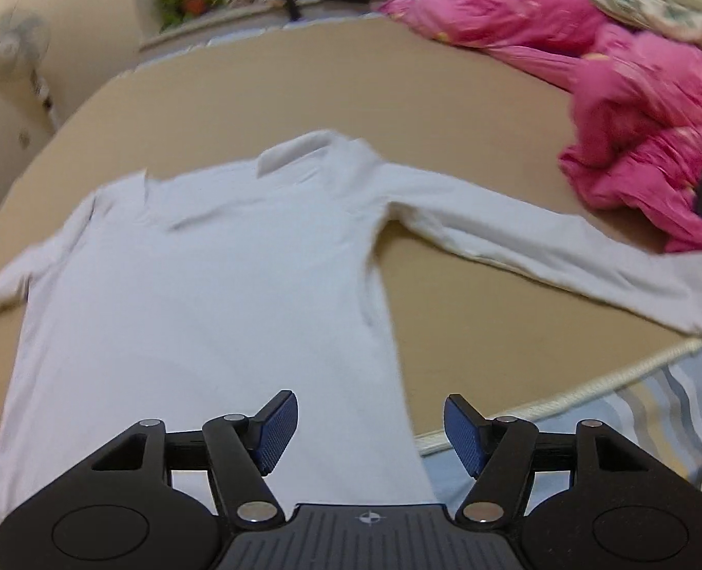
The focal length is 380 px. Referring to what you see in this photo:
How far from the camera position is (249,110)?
27.13 inches

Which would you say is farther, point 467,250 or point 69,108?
point 69,108

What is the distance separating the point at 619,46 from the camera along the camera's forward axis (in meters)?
0.60

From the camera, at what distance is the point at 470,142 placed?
551 mm

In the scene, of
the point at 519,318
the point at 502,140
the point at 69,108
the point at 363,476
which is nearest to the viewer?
the point at 363,476

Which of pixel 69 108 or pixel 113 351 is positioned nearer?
pixel 113 351

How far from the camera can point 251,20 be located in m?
1.63

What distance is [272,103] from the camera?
2.293ft

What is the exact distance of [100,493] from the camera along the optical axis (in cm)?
5.2

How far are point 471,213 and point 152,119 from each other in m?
0.77

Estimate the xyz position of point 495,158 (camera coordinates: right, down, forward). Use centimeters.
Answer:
(21.1, -19.0, 51.8)

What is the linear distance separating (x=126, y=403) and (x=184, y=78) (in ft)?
3.39

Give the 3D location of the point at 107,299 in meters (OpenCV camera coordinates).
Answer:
(-0.286, 0.012, 0.384)

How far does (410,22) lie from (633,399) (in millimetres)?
1312

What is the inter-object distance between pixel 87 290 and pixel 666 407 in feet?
2.13

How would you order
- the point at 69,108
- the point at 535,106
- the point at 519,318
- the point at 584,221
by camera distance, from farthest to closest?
the point at 69,108 → the point at 535,106 → the point at 584,221 → the point at 519,318

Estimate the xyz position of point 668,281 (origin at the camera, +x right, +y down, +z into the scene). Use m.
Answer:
(0.363, -0.011, 0.328)

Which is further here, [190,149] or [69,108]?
[69,108]

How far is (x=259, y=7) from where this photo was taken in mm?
1601

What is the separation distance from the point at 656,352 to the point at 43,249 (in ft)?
2.66

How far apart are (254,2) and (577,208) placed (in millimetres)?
2128

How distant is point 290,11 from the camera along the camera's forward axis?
159.4cm

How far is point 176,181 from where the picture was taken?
20.57 inches
